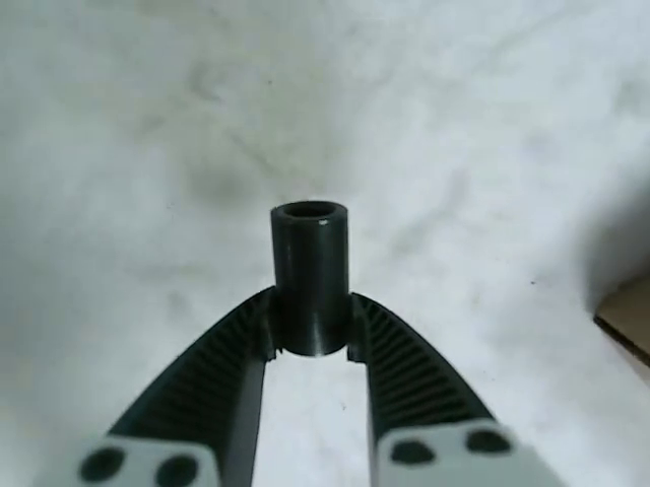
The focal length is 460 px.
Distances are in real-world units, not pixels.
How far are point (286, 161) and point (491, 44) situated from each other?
0.221 ft

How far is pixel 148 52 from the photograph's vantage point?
13.2 cm

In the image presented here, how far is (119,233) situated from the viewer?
0.146 metres

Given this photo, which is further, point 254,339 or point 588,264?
point 588,264

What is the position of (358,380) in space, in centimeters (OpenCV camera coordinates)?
(0.8, 4.8, 16.1)

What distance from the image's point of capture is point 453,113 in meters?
0.135

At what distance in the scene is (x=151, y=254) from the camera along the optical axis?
0.148m

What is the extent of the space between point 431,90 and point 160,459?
0.114 meters

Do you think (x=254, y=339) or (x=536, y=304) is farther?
(x=536, y=304)

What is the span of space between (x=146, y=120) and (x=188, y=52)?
0.023 metres

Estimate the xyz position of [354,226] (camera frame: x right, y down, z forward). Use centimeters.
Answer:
(0.7, -0.5, 14.5)

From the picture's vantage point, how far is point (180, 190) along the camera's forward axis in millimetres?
142

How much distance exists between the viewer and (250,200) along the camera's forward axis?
142 mm

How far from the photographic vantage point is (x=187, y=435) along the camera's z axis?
0.082 metres

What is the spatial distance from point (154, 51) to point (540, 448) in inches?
7.32

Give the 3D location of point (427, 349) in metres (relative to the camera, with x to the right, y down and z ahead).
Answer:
(0.021, 0.024, 0.106)

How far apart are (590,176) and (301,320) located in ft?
0.322

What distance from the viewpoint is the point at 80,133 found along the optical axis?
13.8 centimetres

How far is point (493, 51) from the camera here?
131 mm

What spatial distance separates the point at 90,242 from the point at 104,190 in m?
0.018
